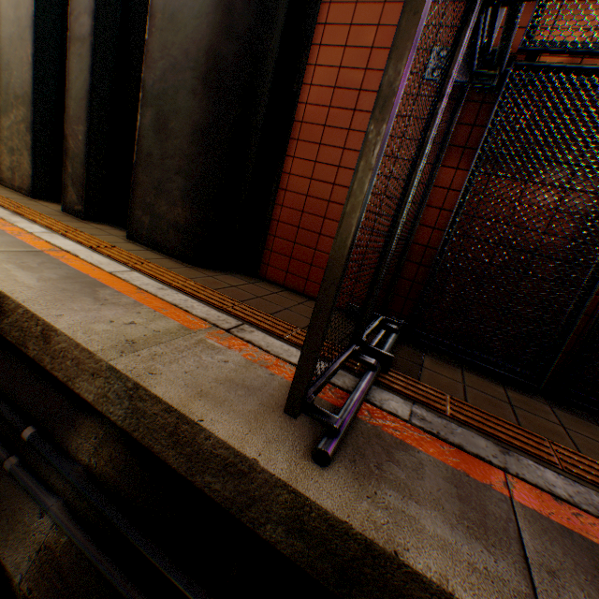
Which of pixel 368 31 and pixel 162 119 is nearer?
pixel 368 31

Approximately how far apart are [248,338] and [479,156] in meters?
2.43

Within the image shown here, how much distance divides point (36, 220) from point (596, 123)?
5.78 metres

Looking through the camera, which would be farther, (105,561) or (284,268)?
(284,268)

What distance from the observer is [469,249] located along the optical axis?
2881 mm

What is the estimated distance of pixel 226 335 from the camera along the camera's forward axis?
2.21 meters

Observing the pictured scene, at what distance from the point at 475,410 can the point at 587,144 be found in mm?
2128

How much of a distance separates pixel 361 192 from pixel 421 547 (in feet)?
4.24

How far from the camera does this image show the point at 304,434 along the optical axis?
145cm

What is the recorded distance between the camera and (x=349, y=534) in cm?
109

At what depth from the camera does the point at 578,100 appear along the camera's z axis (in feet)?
7.87

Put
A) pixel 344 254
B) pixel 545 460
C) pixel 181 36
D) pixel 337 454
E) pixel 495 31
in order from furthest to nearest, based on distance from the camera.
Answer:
pixel 181 36, pixel 495 31, pixel 545 460, pixel 337 454, pixel 344 254

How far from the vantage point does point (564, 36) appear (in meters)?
2.38

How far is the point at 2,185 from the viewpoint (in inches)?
211

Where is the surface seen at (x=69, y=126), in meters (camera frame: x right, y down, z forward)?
(-3.29, -2.48, 4.29)

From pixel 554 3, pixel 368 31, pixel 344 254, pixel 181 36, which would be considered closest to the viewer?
pixel 344 254

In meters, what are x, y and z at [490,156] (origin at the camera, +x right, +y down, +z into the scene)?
(1.73, -1.29, 2.70)

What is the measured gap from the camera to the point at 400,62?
3.20 feet

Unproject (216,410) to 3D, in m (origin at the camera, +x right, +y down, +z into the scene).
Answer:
(-0.40, 0.54, 1.45)

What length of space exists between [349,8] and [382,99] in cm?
302

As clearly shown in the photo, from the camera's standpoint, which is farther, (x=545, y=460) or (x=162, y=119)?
(x=162, y=119)

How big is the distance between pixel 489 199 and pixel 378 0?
2245 mm

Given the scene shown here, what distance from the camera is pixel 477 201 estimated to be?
2.79 metres
